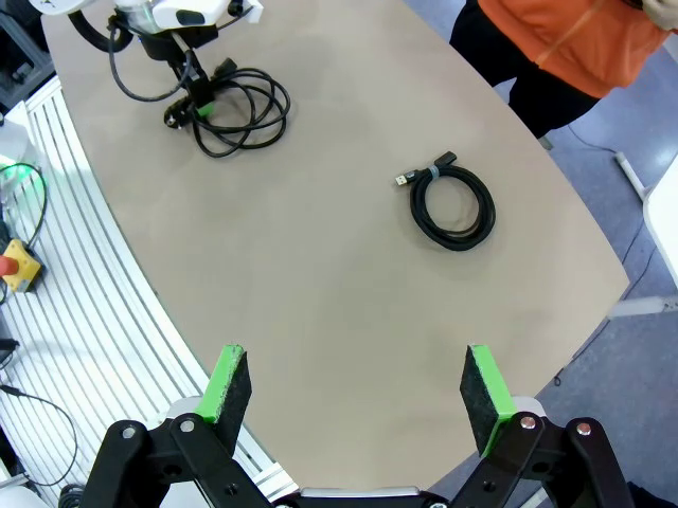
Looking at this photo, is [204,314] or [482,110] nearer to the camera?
[204,314]

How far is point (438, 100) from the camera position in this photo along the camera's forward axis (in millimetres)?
548

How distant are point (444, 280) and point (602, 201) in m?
1.524

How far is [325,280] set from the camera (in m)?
0.492

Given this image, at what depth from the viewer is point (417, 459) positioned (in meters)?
0.458

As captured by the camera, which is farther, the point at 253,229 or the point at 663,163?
the point at 663,163

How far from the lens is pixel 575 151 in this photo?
60.94 inches

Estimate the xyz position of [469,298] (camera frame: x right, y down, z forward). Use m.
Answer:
(0.174, 0.048, 0.499)

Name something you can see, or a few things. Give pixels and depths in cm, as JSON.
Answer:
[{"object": "small coil", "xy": [455, 206], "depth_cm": 51.9}]

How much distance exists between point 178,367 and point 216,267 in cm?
23.4

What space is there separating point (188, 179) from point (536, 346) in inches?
21.54

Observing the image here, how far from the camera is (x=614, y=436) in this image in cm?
132.0

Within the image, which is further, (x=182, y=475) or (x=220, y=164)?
(x=220, y=164)

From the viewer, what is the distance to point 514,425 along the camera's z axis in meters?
0.095

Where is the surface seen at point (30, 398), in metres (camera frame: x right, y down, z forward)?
(-0.631, 0.276, 0.565)

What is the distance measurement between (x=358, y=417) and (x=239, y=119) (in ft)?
1.460

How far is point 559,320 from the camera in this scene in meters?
0.501

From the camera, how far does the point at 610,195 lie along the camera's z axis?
1519 millimetres
